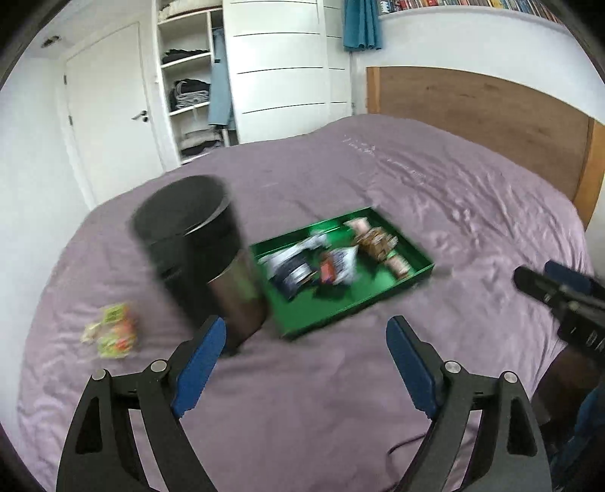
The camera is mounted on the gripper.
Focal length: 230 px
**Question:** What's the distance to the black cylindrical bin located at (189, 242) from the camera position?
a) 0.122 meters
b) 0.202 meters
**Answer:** b

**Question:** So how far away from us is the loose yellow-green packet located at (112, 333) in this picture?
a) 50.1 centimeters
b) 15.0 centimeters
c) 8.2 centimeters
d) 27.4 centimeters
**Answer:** d

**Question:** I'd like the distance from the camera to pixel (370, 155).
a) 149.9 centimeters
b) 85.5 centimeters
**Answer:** b

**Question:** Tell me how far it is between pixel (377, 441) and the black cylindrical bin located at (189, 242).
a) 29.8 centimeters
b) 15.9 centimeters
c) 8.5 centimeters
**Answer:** a

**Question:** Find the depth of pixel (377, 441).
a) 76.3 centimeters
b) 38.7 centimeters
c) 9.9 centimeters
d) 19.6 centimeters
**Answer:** d

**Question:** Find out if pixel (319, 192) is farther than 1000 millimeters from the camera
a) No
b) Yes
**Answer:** a

